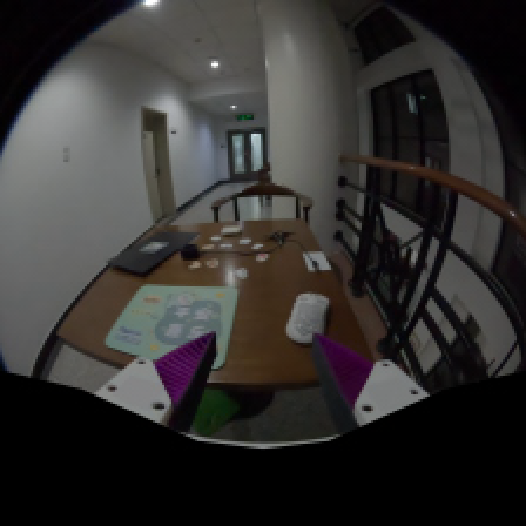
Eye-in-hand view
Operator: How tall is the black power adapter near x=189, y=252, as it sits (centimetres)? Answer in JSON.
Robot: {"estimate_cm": 3}
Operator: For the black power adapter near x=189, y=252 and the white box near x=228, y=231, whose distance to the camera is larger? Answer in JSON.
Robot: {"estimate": "white box"}
